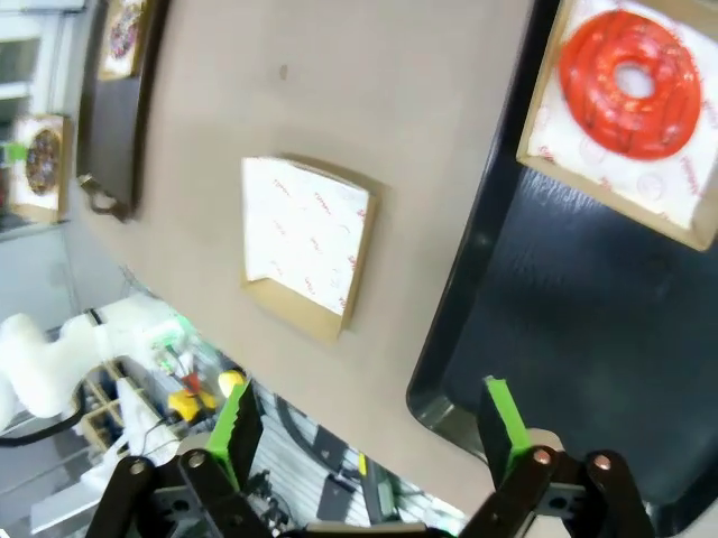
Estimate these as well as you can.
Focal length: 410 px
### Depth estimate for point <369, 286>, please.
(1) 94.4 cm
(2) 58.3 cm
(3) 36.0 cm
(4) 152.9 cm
3

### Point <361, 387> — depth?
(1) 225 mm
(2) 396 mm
2

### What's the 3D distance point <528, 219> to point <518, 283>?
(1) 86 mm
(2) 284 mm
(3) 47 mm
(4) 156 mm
3

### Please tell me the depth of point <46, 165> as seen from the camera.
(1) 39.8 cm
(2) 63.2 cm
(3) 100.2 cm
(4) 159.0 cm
1

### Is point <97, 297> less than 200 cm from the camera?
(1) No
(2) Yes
1

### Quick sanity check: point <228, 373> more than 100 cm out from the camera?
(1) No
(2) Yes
1

